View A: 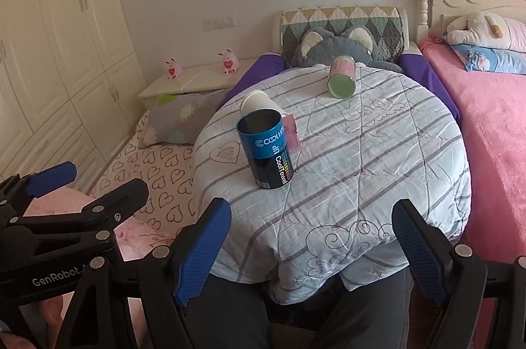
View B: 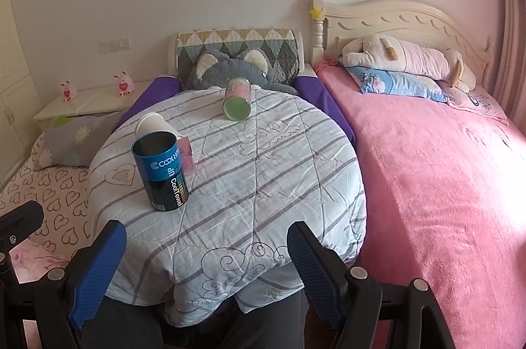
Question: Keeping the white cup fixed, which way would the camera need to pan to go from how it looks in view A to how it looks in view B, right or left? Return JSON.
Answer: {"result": "right"}

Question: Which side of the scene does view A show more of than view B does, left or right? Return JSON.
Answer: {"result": "left"}

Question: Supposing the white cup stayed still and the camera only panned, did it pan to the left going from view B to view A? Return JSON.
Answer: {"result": "yes"}

